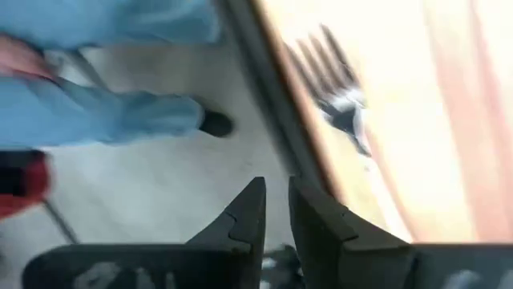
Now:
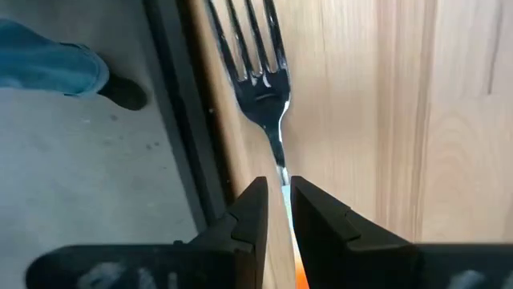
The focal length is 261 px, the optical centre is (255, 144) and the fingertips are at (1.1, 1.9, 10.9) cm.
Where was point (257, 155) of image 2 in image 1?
[346, 155]
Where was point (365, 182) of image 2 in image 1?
[446, 161]
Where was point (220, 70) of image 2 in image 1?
[306, 98]
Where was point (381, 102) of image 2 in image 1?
[447, 92]
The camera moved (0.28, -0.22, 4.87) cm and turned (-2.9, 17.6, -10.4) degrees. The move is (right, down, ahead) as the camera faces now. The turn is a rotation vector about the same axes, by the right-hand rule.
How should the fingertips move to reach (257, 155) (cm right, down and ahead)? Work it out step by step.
In image 1: (346, 155)
Lens distortion: small
Corrected for the turn = (346, 155) rotated by (2.9, -17.6, 10.4) degrees = (261, 150)
Disparity in y = 150 − 155 = -5 px, too small to triangulate
Depth by eye ≈ 13.5 cm
Right of the camera = (x − centre x) × depth / focal length = (257 − 255) × 13.5 / 261 = 0.1 cm
Down from the camera = (y − centre y) × depth / focal length = (155 − 144) × 13.5 / 261 = 0.6 cm
From the fingertips = (right, down, depth) − fingertips = (0.1, 0.6, 13.5) − (1.1, 1.9, 10.9) = (-1.0, -1.3, 2.6) cm
Between the fingers? no
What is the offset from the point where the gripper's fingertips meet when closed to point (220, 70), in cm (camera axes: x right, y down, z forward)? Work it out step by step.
In image 1: (306, 98)
Lens distortion: small
Corrected for the turn = (306, 98) rotated by (2.9, -17.6, 10.4) degrees = (234, 88)
Disparity in y = 88 − 70 = 18 px
Pixels from centre = 88 − 144 = -56 px
Depth = (focal length × move down − pixels from centre × move ahead) / disparity = (261 × (-0.22) − (-56) × 4.87) / 18 = (-57.42 − (-272.72)) / 18 = 215.3 / 18 = 12.0 cm
Right of the camera = (x − centre x) × depth / focal length = (220 − 255) × 12.0 / 261 = -1.6 cm
Down from the camera = (y − centre y) × depth / focal length = (70 − 144) × 12.0 / 261 = -3.4 cm
From the fingertips = (right, down, depth) − fingertips = (-1.6, -3.4, 12.0) − (1.1, 1.9, 10.9) = (-2.7, -5.3, 1.1) cm
Between the fingers? no
